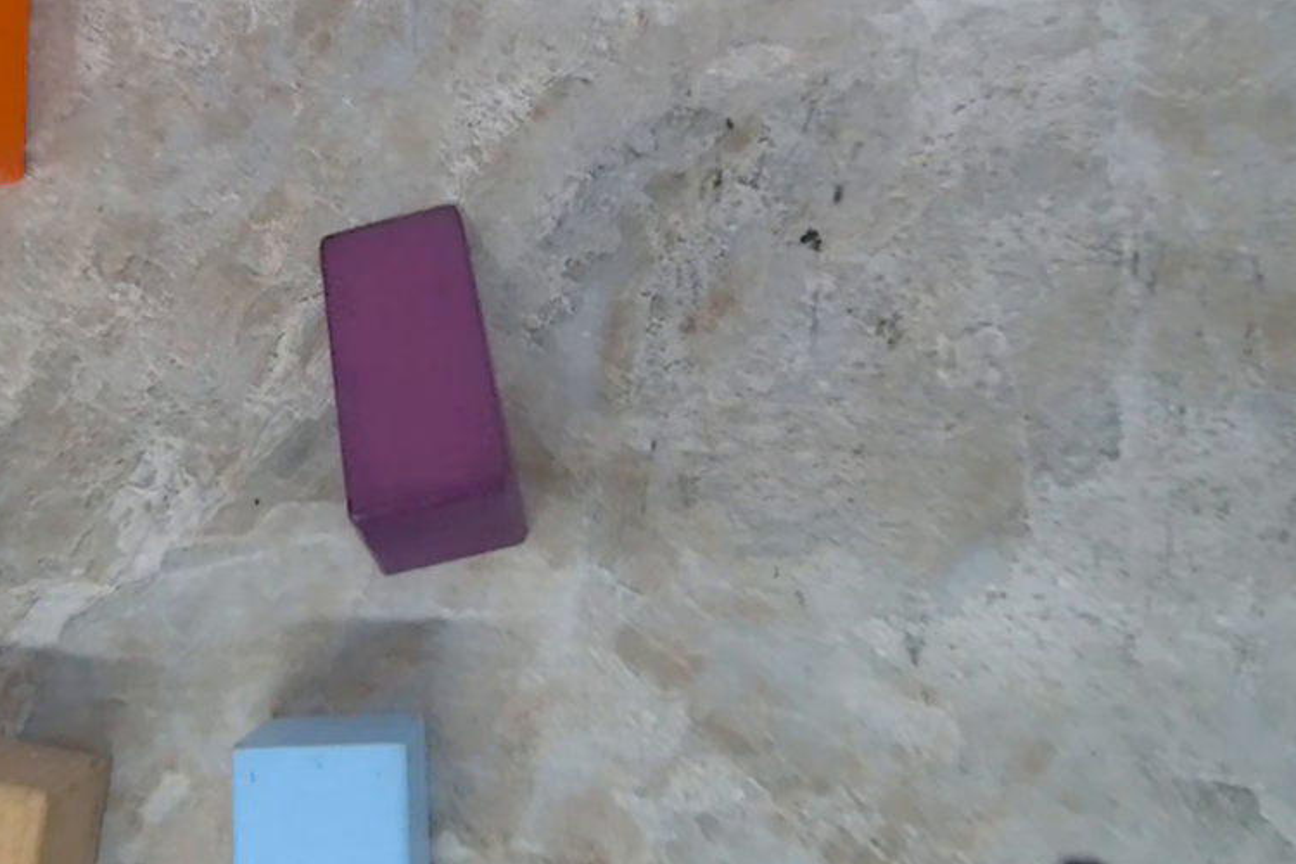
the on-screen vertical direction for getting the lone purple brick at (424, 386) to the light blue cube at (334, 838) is down
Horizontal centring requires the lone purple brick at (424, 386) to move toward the right.
